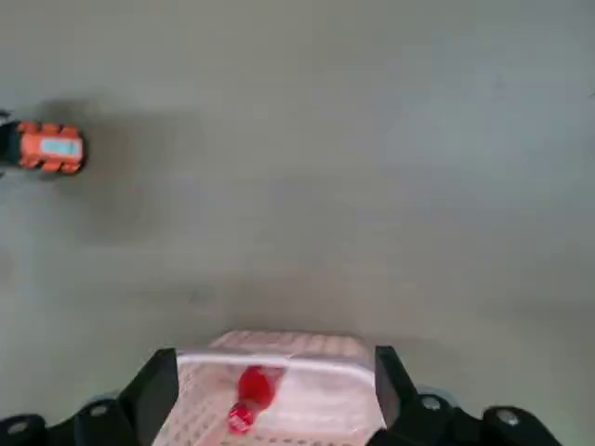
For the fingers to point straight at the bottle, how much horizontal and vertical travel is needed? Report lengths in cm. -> left by 4.6 and down by 19.0
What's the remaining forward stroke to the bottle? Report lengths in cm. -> 30.3
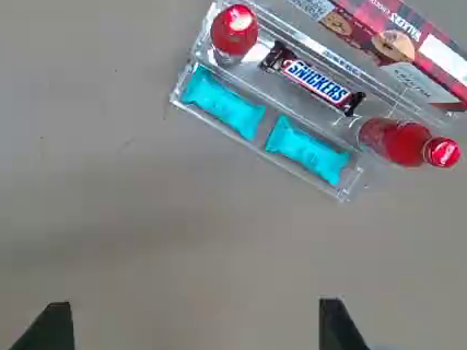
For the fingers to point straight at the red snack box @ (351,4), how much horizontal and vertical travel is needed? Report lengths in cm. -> right by 13.0 and up by 16.8
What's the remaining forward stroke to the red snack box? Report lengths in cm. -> 26.8
